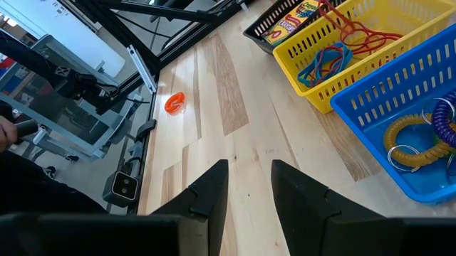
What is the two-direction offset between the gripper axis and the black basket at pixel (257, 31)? Right 1.5in, up 2.9in
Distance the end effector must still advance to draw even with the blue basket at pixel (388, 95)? Around 4.8in
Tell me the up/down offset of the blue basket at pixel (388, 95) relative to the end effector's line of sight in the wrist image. Up 0.3in
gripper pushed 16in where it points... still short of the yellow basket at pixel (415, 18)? No
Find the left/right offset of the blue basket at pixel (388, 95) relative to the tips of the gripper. Right 5.6in
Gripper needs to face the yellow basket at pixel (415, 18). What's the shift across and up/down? Right 7.5in, up 3.2in
